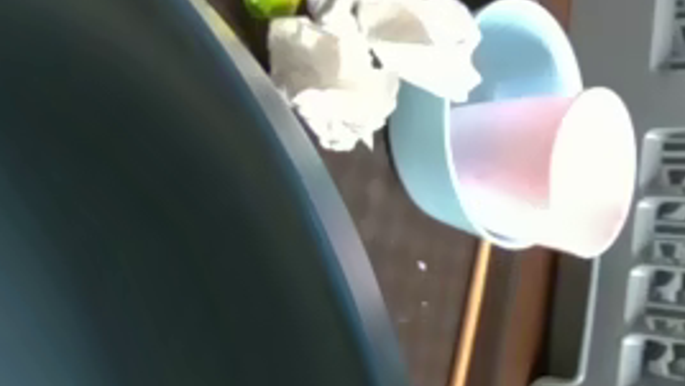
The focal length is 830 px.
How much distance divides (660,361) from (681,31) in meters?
0.188

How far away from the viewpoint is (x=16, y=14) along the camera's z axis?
0.390 ft

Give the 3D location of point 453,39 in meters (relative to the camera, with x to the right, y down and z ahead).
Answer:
(0.047, -0.064, 0.349)

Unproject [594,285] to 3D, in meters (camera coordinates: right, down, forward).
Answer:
(0.147, 0.054, 0.474)

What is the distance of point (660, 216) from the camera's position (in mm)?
460

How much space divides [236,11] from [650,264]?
274 mm

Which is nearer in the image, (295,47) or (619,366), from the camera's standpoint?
(295,47)

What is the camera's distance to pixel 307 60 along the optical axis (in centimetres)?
31.6

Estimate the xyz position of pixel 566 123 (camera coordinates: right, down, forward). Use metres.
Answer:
(0.094, -0.029, 0.344)

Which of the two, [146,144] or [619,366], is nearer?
[146,144]

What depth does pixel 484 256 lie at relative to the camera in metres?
0.446

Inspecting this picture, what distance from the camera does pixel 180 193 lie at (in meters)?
0.116

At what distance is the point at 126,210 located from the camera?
0.124 metres

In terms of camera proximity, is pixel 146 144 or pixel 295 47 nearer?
pixel 146 144

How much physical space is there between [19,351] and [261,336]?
49 millimetres

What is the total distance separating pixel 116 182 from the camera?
0.123 m

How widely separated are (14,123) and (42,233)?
0.057 ft

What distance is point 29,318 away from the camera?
0.137m

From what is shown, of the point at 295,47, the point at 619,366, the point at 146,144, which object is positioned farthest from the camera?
the point at 619,366

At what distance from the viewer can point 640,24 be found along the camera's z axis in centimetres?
48.0

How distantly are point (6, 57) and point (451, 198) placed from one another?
266 mm

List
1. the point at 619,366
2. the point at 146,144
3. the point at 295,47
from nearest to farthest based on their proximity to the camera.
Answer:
the point at 146,144, the point at 295,47, the point at 619,366

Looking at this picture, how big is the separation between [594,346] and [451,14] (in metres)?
0.223
